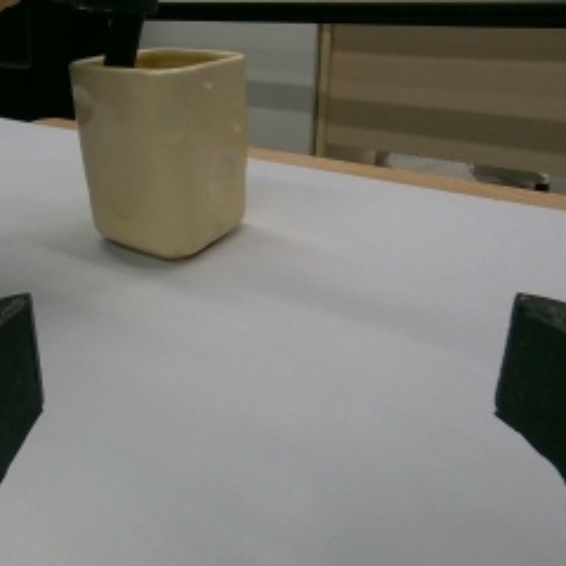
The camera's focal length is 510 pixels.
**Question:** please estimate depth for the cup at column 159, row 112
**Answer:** Looks like 0.259 meters.

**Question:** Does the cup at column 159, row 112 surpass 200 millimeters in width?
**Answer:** no

